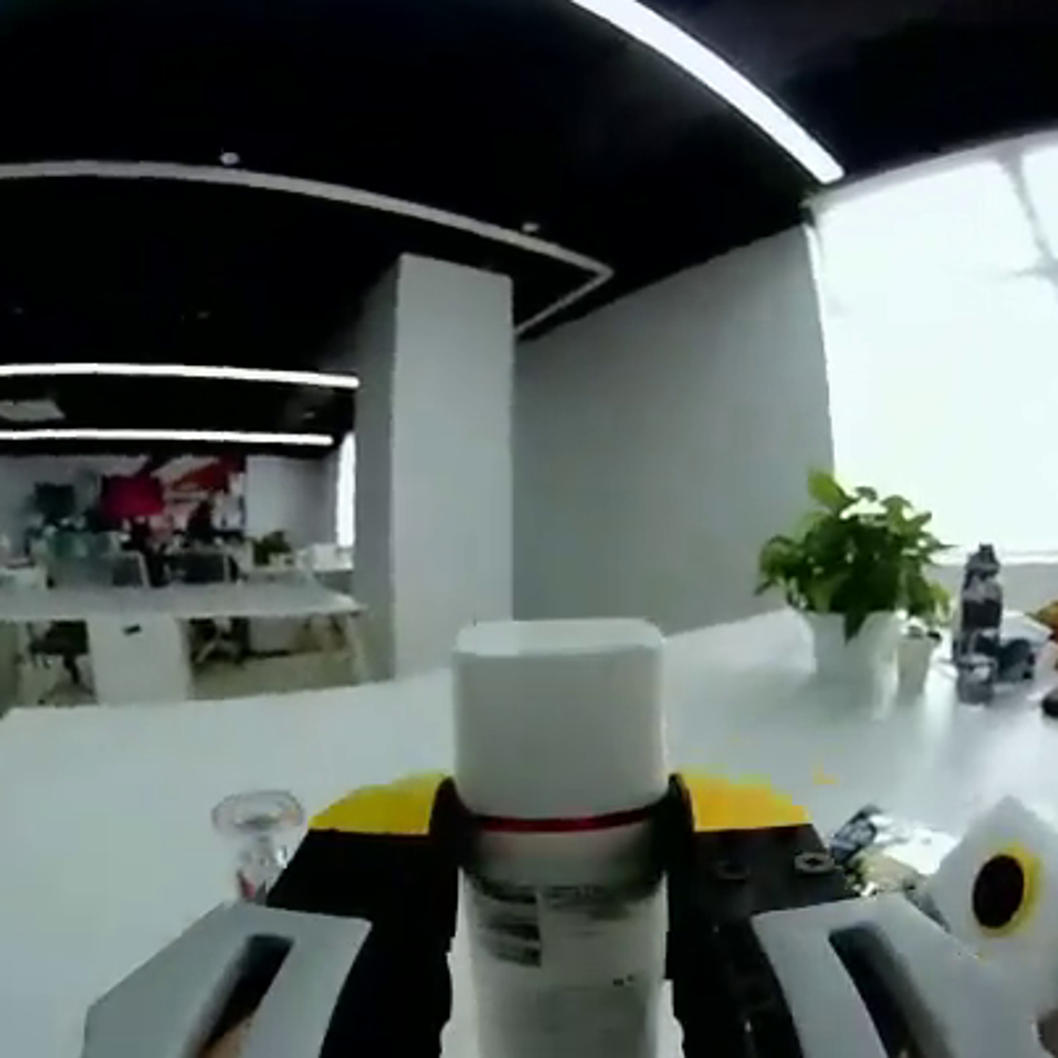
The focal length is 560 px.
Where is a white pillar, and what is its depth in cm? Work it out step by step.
Location: (432, 356)
Edge pixels: (361, 465), (511, 465)
Span in the image = 511 - 361 = 150 px
Real span: about 90.0 cm
Depth = focal length * real span / span in the image = 560 * 90.0 / 150 = 336.0 cm
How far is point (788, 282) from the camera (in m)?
2.408
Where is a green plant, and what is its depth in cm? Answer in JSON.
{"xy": [854, 556], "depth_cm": 85.7}
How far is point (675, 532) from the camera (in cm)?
301.7
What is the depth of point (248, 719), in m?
0.733
